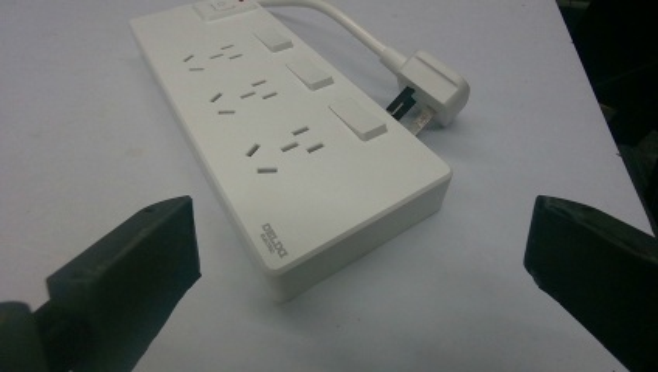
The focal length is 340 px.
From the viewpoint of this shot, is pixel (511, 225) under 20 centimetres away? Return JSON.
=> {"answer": true}
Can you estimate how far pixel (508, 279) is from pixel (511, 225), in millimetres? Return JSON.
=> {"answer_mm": 28}
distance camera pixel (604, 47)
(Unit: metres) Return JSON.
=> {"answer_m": 0.901}
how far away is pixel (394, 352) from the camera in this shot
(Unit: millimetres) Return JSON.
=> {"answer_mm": 119}
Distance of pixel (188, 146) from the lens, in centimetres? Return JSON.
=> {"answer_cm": 17.6}
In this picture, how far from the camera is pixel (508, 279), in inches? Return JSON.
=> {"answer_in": 5.4}
